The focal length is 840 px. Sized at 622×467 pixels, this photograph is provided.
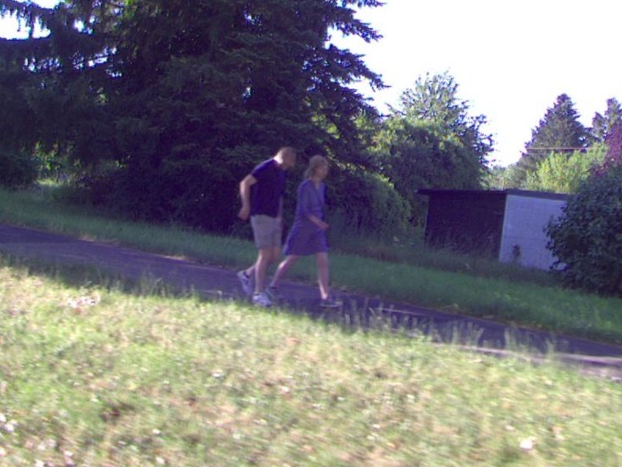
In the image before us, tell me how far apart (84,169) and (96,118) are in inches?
300

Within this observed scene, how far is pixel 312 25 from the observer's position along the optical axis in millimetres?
25541

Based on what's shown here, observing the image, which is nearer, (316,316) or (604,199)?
(316,316)

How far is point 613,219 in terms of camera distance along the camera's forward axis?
19.0 m

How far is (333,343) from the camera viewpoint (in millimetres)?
7573

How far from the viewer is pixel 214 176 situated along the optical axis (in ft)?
79.1

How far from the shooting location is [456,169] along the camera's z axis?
147 ft

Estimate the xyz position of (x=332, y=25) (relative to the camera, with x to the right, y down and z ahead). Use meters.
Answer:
(0.66, -5.94, 24.74)

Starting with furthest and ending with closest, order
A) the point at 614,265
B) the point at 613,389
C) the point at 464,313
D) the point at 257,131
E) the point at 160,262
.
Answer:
the point at 257,131, the point at 614,265, the point at 160,262, the point at 464,313, the point at 613,389

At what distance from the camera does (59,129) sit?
2451 centimetres

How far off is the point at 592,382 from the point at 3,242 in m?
9.49

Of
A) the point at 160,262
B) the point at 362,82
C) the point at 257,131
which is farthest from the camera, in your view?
the point at 362,82

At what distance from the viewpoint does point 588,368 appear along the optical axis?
27.1 feet

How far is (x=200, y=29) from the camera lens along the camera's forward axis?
25.2 meters

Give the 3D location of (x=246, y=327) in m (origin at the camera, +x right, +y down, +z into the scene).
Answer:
(-0.59, 0.84, 7.85)

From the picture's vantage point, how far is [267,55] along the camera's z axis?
23.2 meters

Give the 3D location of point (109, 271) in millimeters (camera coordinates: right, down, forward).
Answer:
(-2472, 448, 10387)

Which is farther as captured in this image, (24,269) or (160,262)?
(160,262)

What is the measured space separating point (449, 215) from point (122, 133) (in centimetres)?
1069

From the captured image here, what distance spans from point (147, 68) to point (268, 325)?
70.4ft

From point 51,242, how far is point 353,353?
8321mm

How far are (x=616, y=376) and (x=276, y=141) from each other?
1592 cm

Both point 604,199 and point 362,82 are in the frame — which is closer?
point 604,199
